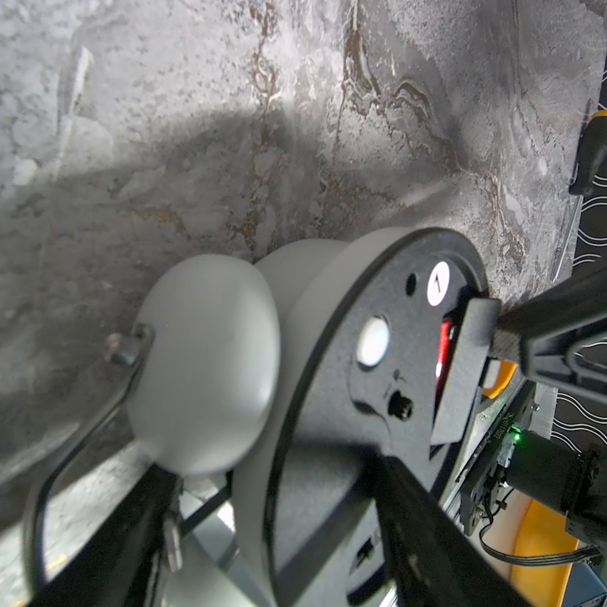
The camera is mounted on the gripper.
Relative to the gripper, how far over to the left or right is the red battery at <444, 347>? Measure in m. No need to be exact. -> Right by 0.06 metres.
Find the distance between the red battery at <444, 347> and the camera. Measure in m. No need to be exact. -> 0.11 metres.
Which way, up or down in its own camera frame, should the end effector shift to point directly at the red battery at <444, 347>? -> Up.
Depth reading at the white bell at <206, 362>? Measure in m. No need to be exact. -> 0.07 metres.
left or right to line up w/ the white bell at <206, 362>? -> Left.
